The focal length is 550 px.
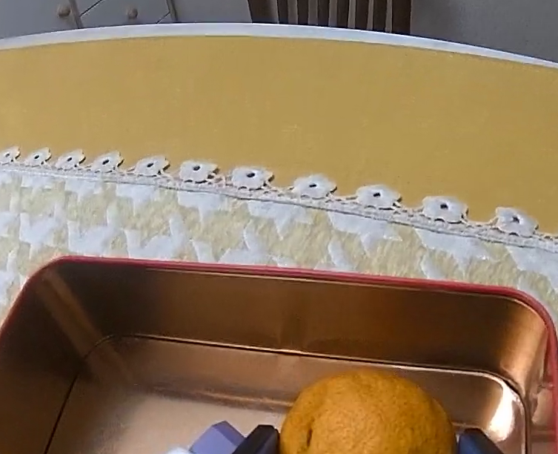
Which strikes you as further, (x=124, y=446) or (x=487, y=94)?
(x=487, y=94)

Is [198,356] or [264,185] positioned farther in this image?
[264,185]

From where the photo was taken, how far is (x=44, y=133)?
399mm

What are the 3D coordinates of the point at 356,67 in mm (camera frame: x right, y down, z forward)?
(51, -114, 379)

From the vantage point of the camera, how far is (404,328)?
18.0 centimetres

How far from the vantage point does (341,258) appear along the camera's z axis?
0.257 m

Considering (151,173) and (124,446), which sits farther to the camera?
(151,173)

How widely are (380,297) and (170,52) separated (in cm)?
35.1

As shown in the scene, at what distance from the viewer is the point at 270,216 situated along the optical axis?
0.286 meters

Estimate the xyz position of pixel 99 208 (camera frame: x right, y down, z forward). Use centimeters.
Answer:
(-10.7, -1.3, 31.9)

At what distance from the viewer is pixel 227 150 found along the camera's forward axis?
33.2 cm

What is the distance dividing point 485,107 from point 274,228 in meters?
0.157

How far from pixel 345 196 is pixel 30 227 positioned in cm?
19.4

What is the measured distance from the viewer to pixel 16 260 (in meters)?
0.303

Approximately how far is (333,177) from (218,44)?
0.681 ft

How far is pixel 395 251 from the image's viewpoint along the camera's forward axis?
255 millimetres

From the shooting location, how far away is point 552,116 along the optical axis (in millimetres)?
313
